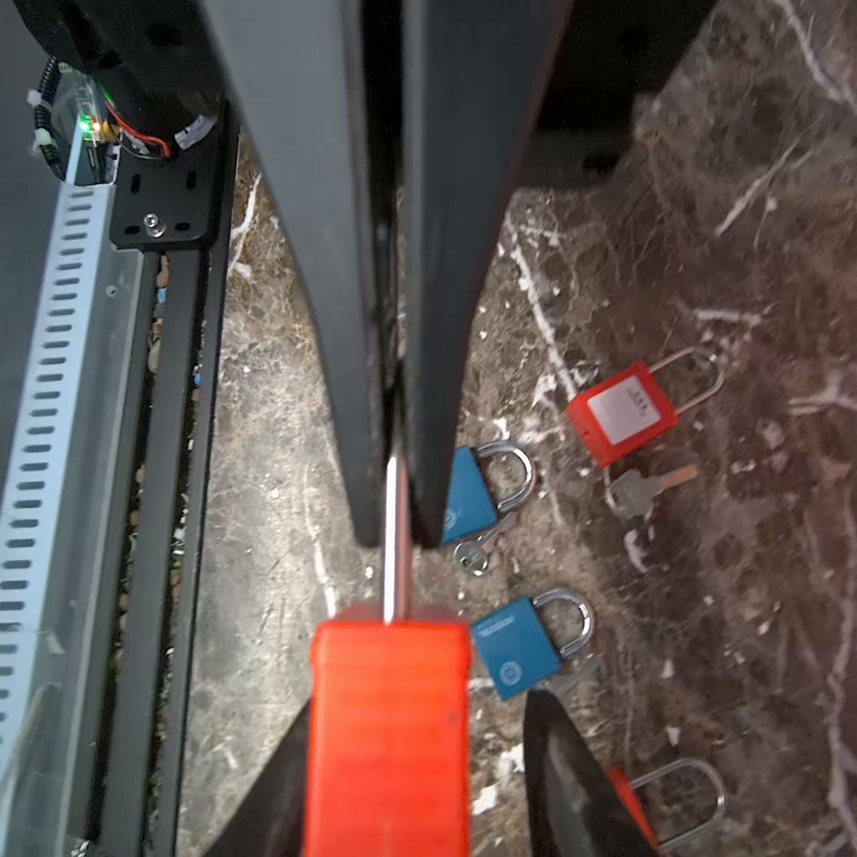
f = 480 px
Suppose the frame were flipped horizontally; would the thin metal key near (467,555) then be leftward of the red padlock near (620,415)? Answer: No.
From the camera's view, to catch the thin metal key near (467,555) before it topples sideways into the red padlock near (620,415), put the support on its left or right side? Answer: Right.
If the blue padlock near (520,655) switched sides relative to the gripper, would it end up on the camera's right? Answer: No.
